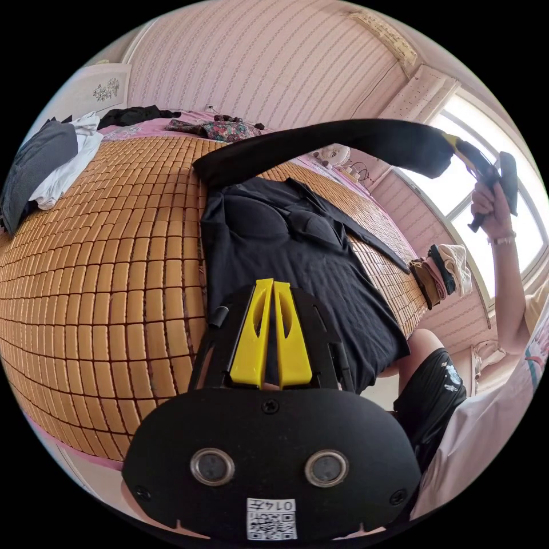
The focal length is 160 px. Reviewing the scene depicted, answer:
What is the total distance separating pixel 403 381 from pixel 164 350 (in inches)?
21.54

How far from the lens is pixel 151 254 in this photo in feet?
0.544

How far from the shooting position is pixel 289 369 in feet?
0.209

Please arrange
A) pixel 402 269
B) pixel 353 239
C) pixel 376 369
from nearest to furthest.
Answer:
pixel 376 369 → pixel 353 239 → pixel 402 269

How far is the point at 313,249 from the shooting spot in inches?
11.71

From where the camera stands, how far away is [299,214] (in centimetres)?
32.4

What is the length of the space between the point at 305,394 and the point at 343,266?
1.016 feet

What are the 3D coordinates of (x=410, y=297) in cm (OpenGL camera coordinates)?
(47.2, -6.5, -45.4)

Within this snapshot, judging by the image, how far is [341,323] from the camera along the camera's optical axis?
0.775ft

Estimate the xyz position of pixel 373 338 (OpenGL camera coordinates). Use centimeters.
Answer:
(17.2, -10.6, -24.8)

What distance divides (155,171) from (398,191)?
6.414 feet

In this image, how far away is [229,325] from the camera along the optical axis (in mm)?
81

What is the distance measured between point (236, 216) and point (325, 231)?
18.6 cm

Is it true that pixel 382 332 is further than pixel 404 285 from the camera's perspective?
No

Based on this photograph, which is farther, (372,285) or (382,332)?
(372,285)

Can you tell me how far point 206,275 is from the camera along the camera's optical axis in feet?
0.605

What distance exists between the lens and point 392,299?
370 millimetres

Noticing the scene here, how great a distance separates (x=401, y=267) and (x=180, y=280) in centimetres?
71.2

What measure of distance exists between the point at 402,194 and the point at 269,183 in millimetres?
1674

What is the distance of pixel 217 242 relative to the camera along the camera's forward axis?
0.200 metres

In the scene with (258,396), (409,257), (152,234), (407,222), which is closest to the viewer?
(258,396)

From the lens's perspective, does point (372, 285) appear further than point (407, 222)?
No

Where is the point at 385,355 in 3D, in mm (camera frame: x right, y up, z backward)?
(207, -146, -247)
